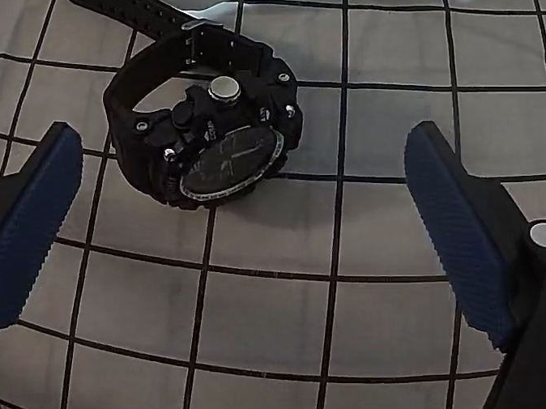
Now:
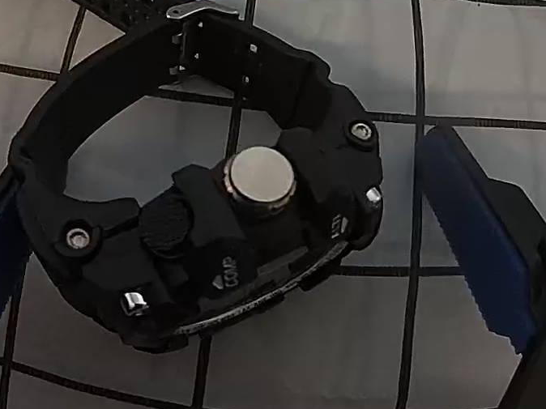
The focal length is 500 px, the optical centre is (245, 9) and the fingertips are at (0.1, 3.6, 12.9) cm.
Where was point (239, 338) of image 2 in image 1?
[231, 214]
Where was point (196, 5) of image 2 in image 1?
[197, 21]
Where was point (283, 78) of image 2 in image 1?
[250, 60]
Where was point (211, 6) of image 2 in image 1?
[206, 22]
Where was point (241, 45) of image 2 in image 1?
[225, 43]
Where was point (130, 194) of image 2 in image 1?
[165, 108]
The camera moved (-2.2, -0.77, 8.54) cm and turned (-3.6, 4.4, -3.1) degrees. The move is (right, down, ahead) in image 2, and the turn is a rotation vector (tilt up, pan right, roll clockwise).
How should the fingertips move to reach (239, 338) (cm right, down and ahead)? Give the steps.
Same point in image 1: (231, 214)
Lens distortion: too large to triangulate
Depth ≈ 9.5 cm
Right of the camera ≈ -0.1 cm
Down from the camera ≈ 7.4 cm
Offset = (right, down, depth) - fingertips = (-0.1, 7.4, 9.5) - (0.1, 3.6, 12.9) = (-0.2, 3.8, -3.4) cm
Would the fingertips close on that exact spot? no
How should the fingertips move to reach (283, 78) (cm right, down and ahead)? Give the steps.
Same point in image 1: (250, 60)
Lens distortion: small
Without the rotation = (250, 60) rotated by (3.6, -4.4, 3.1) degrees = (210, 28)
Shift in x = 210 - 283 = -73 px
Pixels from centre = 210 - 245 = -35 px
Depth = (focal length · move right - pixels from centre · move ahead) / shift = (500 · (-2.2) - (-35) · 8.54) / (-73) = (-1100 - (-298.9)) / (-73) = -801.1 / (-73) = 11.0 cm
Right of the camera = (x - centre x) · depth / focal length = (283 - 245) · 11.0 / 500 = 0.8 cm
Down from the camera = (y - centre y) · depth / focal length = (78 - 9) · 11.0 / 500 = 1.5 cm
Offset = (right, down, depth) - fingertips = (0.8, 1.5, 11.0) - (0.1, 3.6, 12.9) = (0.7, -2.1, -1.9) cm
Would the fingertips close on that exact spot? no
